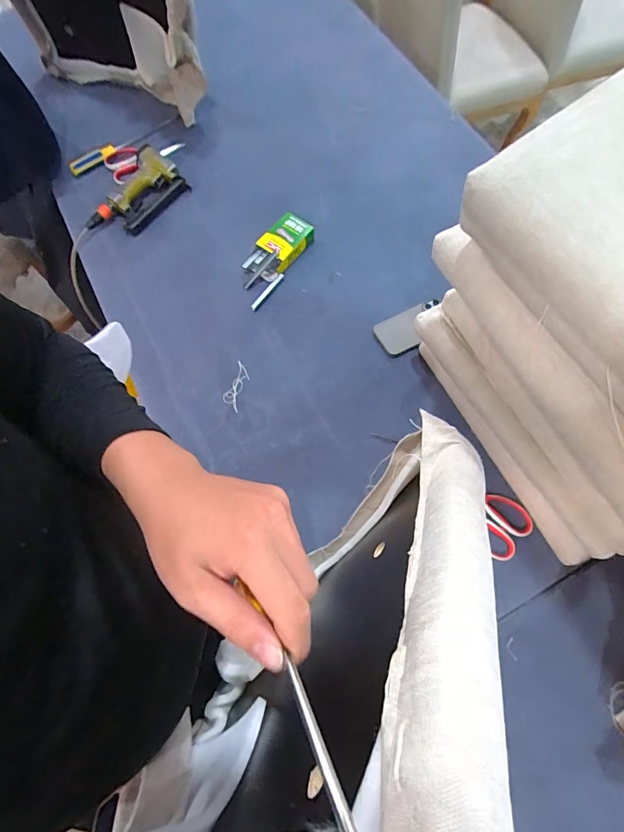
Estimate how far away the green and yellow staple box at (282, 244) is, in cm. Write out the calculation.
Endpoints: (313, 229), (276, 268)
Real span: about 11.6 cm
Span in pixels = sqrt((313 - 276)^2 + (268 - 229)^2) = 54 px
Focal length: about 400 px
Depth = focal length * real span / span in pixels = 400 * 11.6 / 54 = 85.9 cm
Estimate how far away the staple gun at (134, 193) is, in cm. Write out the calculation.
Endpoints: (87, 230), (169, 159)
Real span: about 24.6 cm
Span in pixels = sqrt((169 - 87)^2 + (230 - 159)^2) = 108 px
Depth = focal length * real span / span in pixels = 400 * 24.6 / 108 = 91.1 cm
